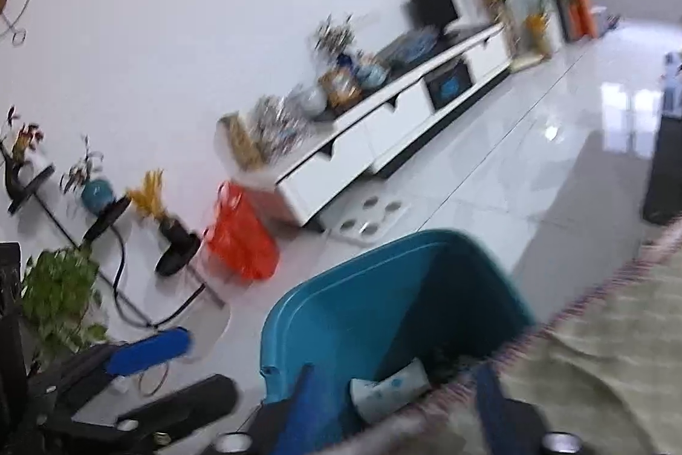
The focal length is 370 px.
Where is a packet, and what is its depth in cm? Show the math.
Location: (391, 387)
Edge pixels: (354, 405), (428, 377)
Size in the image = √((428 - 354)² + (405 - 377)²) = 79 px
Actual size ≈ 7.7 cm
Distance = focal length × actual size / size in the image = 370 × 7.7 / 79 = 36.1 cm
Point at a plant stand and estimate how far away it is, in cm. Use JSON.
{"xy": [106, 220], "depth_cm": 101.8}
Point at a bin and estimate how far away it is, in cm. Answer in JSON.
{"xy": [338, 284], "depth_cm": 33.6}
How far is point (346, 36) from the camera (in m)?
1.638
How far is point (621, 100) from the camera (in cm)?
161.0
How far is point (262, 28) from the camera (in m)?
1.374
